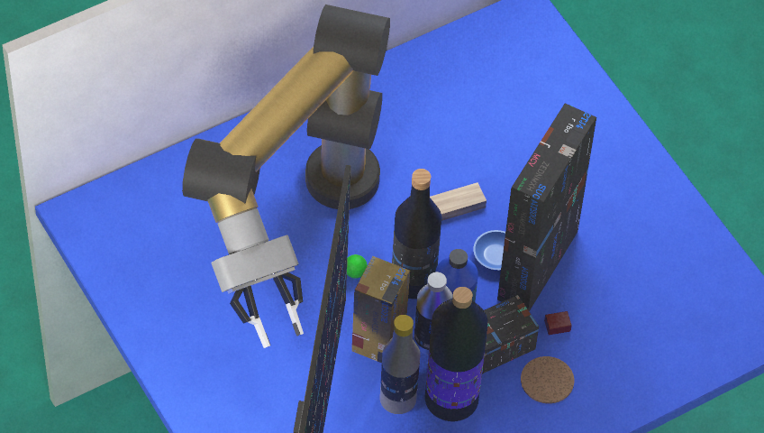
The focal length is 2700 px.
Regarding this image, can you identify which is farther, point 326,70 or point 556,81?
point 556,81

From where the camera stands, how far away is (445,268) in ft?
14.356

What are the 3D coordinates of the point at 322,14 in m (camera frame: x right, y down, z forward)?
(-0.096, -0.323, 4.328)

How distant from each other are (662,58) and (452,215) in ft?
3.980

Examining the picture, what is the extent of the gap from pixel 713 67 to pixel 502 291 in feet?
4.418

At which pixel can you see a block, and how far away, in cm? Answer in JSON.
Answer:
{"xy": [459, 201], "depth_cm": 459.2}

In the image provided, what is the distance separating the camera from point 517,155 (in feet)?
15.342

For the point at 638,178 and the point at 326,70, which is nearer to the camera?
the point at 326,70

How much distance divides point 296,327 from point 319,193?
1.040ft

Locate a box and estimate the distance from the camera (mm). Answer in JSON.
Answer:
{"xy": [546, 206], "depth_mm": 4254}

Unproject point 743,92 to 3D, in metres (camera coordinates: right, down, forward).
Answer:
(0.753, -0.258, 5.618)

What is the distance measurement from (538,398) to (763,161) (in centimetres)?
130.3

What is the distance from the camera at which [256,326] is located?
14.204ft

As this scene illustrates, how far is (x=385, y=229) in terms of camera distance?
4.580m

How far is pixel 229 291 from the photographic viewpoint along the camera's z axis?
432.6 cm

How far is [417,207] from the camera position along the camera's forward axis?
432.1 cm

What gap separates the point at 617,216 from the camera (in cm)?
461.1

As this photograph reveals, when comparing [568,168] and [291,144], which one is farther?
[291,144]

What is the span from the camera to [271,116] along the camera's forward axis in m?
4.323
